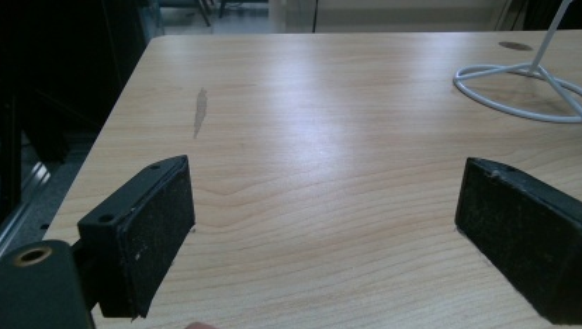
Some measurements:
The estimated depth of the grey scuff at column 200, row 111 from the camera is 10.3 inches.
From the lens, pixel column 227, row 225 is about 6.5 inches away.
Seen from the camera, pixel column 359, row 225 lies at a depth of 6.6 inches.
